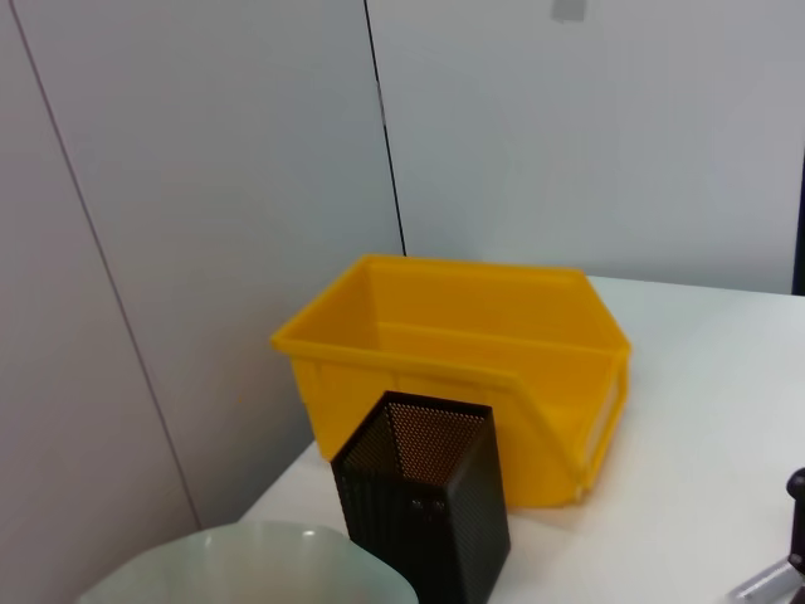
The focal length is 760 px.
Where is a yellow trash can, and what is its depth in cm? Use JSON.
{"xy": [468, 369], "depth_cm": 45.8}
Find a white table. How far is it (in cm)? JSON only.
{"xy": [703, 376], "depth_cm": 61.6}
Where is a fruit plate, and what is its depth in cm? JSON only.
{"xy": [253, 565], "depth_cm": 45.6}
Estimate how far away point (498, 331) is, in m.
0.596
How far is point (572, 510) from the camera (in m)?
0.509
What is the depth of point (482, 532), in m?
0.437
